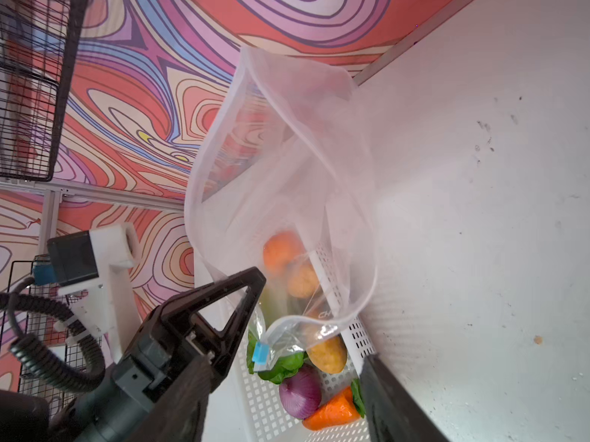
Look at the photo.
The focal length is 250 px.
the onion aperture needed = 2.7 inches
